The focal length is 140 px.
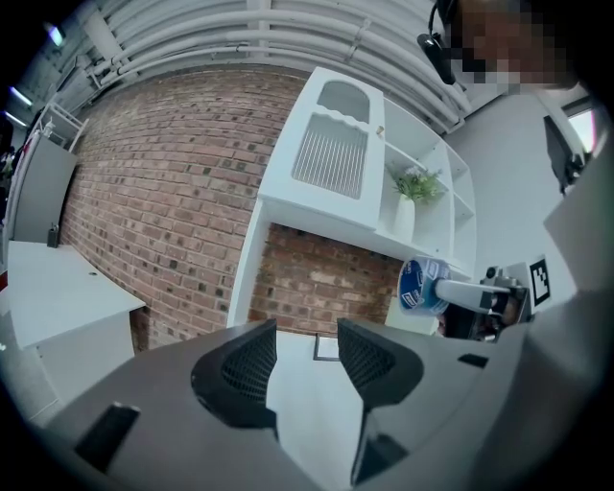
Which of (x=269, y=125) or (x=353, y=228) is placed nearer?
(x=353, y=228)

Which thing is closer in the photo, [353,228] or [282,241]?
[353,228]

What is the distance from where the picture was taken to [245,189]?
612 millimetres

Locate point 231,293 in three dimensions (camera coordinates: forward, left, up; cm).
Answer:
(58.3, 33.4, -21.6)

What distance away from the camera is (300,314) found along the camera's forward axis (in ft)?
2.07

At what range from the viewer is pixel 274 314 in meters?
0.61

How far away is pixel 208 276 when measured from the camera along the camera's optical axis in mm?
567

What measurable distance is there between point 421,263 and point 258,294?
0.60m

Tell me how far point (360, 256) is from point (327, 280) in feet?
0.67

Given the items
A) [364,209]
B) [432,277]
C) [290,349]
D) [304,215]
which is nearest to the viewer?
[432,277]

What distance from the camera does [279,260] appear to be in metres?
0.62

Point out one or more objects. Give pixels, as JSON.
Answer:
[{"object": "roll", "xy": [419, 285]}]

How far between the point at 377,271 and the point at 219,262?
2.528 feet

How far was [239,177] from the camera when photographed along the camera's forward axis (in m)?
0.61

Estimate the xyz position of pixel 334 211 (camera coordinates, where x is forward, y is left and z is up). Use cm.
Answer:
(32.9, -6.4, 8.0)

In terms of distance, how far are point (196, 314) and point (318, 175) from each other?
0.77 m

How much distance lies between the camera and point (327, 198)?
1.076 feet

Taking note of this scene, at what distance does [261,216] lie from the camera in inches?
13.80
